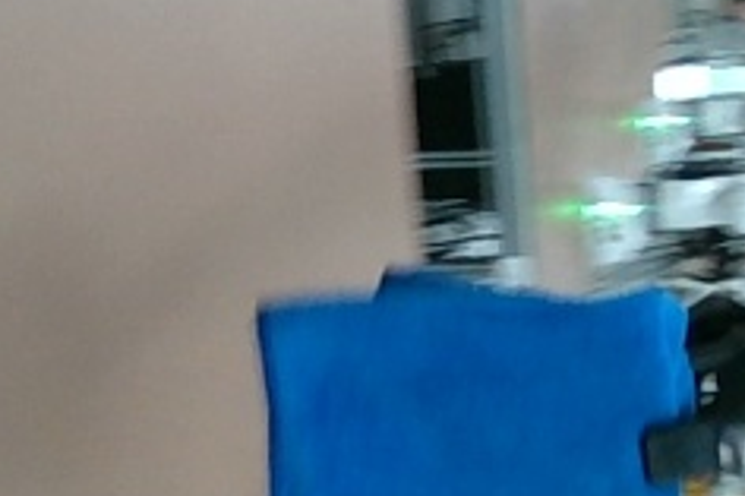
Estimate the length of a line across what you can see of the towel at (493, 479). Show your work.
Physical size ~ 14.6 cm
Endpoints: (274, 463), (677, 493)
Apparent size = sqrt((677 - 274)**2 + (493 - 463)**2) = 404 px
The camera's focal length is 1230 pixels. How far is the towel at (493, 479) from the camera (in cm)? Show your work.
Distance = focal length * physical size / apparent size = 1230 * 14.6 / 404 = 44.5 cm
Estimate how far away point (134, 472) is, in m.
0.908
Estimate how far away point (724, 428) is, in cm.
41.9
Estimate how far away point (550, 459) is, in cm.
43.6
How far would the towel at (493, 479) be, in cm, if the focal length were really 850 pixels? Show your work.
Distance = focal length * physical size / apparent size = 850 * 14.6 / 404 = 30.7 cm
